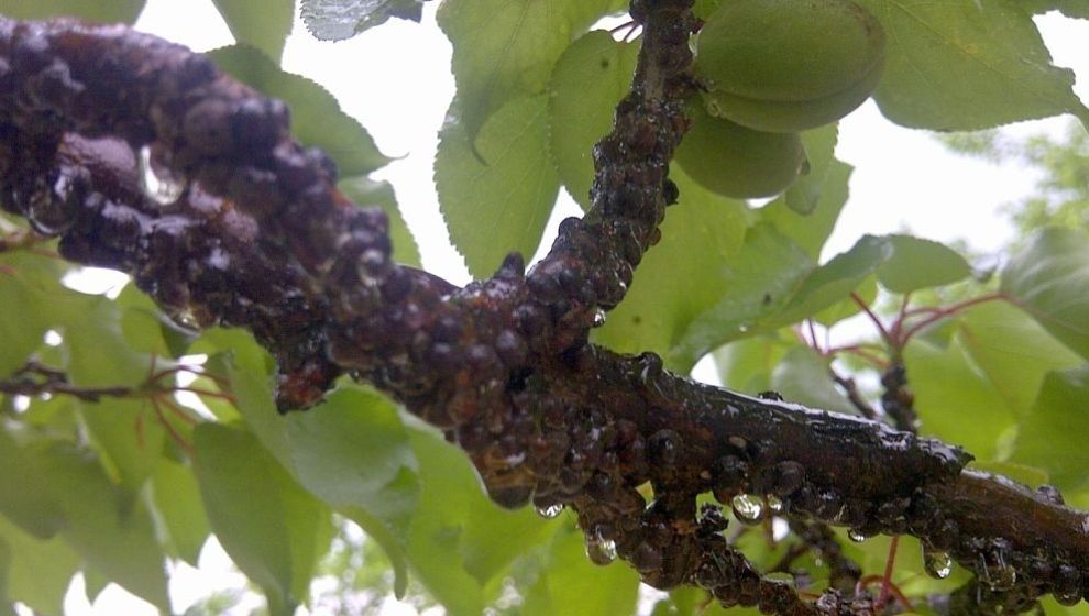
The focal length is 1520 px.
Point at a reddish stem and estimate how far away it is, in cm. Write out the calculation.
Position in the image: (949, 312)
Edge pixels: (903, 334), (1000, 293)
Size in the image = √((1000 − 903)² + (334 − 293)²) = 105 px
Actual size ≈ 2.4 cm
Distance from the camera = focal length × actual size ÷ size in the image = 1520 × 2.4 ÷ 105 = 34.7 cm
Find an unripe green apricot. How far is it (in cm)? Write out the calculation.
Position in the image: (738, 156)
Edge pixels: (681, 141), (800, 172)
Size in the image = √((800 − 681)² + (172 − 141)²) = 123 px
Actual size ≈ 2.0 cm
Distance from the camera = focal length × actual size ÷ size in the image = 1520 × 2.0 ÷ 123 = 24.7 cm
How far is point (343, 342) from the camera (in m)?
0.18
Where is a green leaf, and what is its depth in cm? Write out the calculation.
Position in the image: (774, 290)
Edge pixels: (671, 350), (882, 238)
Size in the image = √((882 − 671)² + (350 − 238)²) = 239 px
Actual size ≈ 4.4 cm
Distance from the camera = focal length × actual size ÷ size in the image = 1520 × 4.4 ÷ 239 = 28.0 cm
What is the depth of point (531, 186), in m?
0.26
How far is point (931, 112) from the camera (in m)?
0.26
